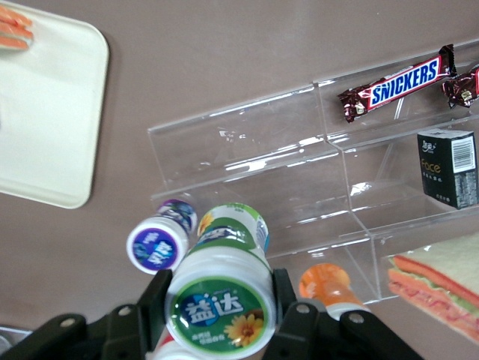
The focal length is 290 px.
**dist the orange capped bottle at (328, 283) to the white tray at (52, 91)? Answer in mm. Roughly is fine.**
443 millimetres

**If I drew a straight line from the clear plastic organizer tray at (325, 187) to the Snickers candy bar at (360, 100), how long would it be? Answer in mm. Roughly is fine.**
131 millimetres

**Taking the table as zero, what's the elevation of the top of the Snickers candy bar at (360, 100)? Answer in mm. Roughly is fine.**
48 millimetres

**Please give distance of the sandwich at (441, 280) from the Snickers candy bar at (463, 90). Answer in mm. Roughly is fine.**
250 millimetres

